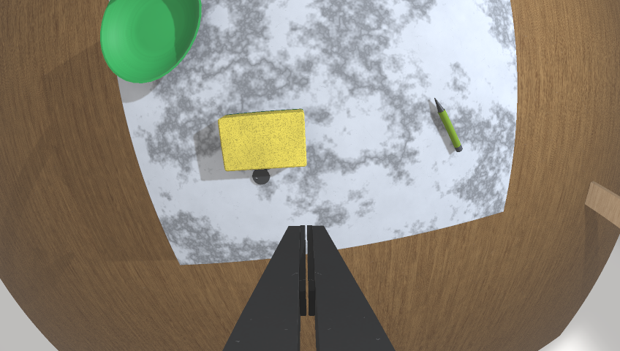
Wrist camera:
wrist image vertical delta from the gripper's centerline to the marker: up 0.9 cm
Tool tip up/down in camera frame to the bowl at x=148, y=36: up
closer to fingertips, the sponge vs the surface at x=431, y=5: the sponge
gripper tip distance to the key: 26.4 cm
